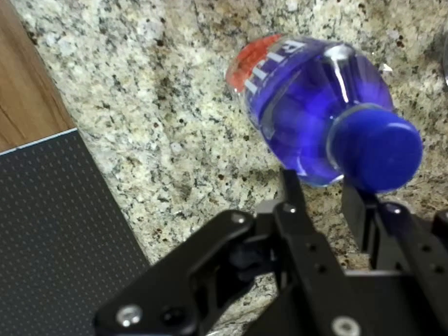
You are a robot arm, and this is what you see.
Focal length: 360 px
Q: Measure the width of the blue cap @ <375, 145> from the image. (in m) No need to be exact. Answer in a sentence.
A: The blue cap @ <375, 145> is approximately 0.03 m in width.
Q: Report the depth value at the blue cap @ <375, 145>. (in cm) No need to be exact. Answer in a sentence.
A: Relative to the camera, the blue cap @ <375, 145> sits at a depth of 12 cm.
